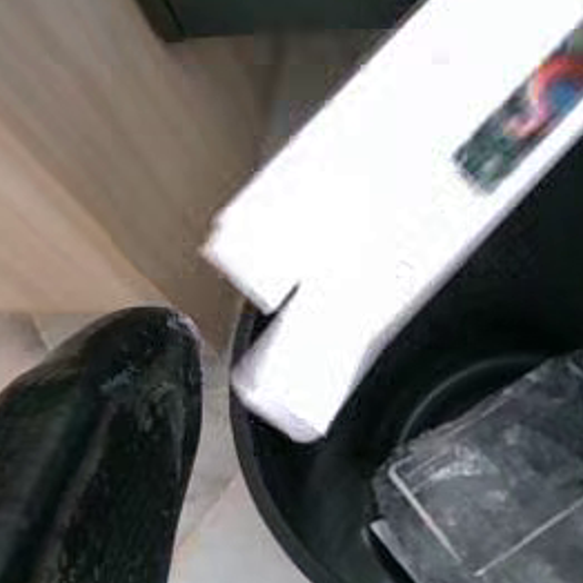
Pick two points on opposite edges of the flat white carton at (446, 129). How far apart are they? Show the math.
Real size: about 9.8 cm
Endpoints: (367, 60), (521, 195)
Size in pixels = sqrt((521 - 367)^2 + (195 - 60)^2) = 205 px
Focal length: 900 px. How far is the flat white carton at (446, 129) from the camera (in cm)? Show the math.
Distance from the camera = focal length * real size / size in pixels = 900 * 9.8 / 205 = 43.0 cm
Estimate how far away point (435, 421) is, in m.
0.69
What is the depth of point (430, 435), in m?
0.68
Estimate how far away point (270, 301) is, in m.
0.42
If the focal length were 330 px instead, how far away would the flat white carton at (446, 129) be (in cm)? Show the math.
Distance from the camera = focal length * real size / size in pixels = 330 * 9.8 / 205 = 15.8 cm
